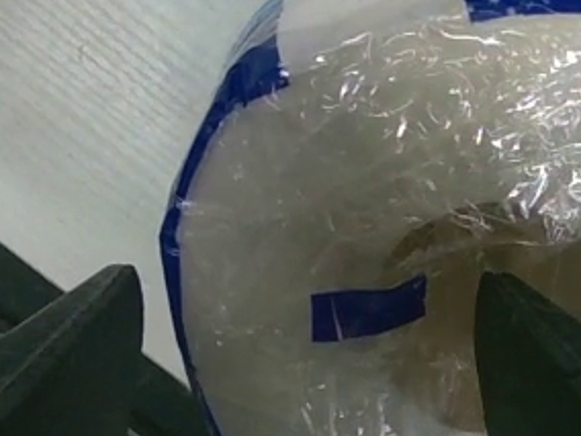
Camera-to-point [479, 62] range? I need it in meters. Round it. approximately 0.12 m
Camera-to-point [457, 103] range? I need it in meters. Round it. approximately 0.13 m
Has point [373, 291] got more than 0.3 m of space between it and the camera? no
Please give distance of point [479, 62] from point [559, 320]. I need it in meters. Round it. approximately 0.04 m
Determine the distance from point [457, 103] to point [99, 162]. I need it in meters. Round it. approximately 0.15 m
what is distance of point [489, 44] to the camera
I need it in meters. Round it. approximately 0.12 m
